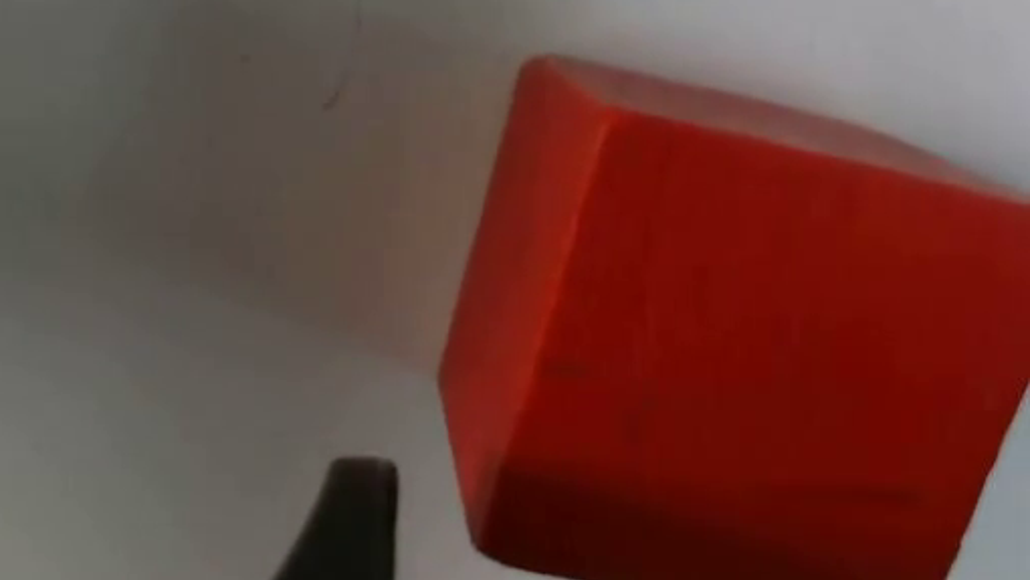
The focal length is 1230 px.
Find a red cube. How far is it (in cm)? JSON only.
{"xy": [736, 360], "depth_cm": 12.0}
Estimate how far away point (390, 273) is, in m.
0.174
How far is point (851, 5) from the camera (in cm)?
16.5
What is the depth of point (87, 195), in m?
0.171
